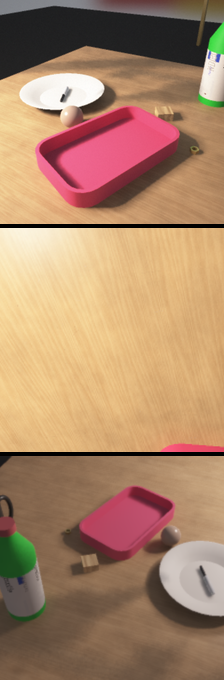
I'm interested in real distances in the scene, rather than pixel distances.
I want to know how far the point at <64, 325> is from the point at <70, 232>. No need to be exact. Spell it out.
Nine centimetres.
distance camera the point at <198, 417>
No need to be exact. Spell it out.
Thirty-nine centimetres.
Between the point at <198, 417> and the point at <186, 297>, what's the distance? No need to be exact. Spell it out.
Fifteen centimetres.
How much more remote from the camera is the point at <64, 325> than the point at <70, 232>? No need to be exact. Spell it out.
Five centimetres.
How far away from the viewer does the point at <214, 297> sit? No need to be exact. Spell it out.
Thirty-one centimetres.
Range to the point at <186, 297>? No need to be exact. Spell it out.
Thirty-two centimetres.
